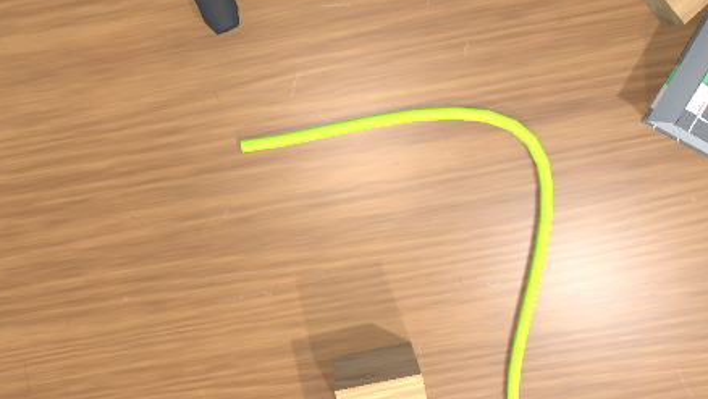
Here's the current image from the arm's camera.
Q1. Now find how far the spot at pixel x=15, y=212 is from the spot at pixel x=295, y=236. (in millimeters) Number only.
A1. 142

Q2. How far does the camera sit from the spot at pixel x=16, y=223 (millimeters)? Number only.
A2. 331

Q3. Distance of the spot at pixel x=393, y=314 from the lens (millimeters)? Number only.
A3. 347

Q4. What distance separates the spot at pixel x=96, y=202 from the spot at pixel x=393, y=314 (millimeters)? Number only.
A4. 162

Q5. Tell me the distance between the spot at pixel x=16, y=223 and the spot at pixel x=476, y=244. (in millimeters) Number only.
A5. 234

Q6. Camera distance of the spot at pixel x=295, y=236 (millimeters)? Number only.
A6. 338

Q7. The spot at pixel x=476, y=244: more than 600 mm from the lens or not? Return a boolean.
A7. false

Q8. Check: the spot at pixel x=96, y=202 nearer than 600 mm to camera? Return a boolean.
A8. true

